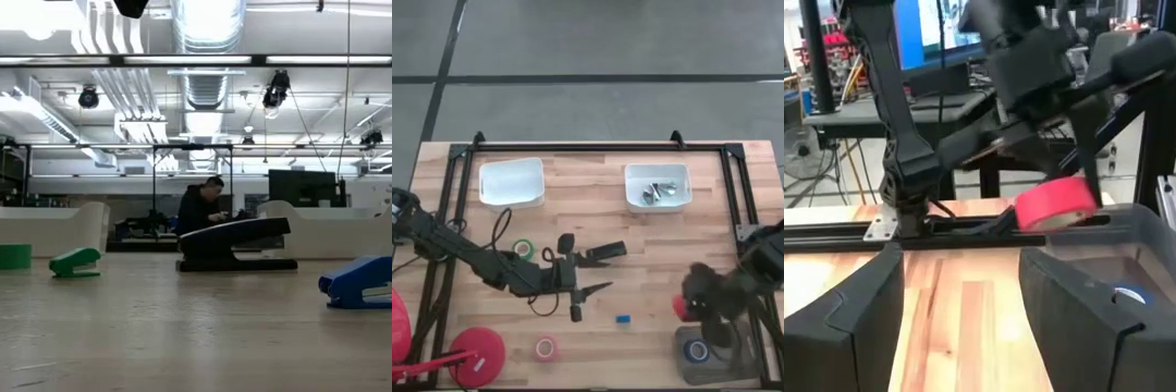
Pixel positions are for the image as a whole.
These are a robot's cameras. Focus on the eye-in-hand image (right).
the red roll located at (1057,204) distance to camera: 0.29 meters
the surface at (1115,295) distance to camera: 0.08 meters
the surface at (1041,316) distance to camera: 0.09 meters
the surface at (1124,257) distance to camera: 0.56 meters
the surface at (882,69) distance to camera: 0.50 meters
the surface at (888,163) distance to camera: 0.53 meters
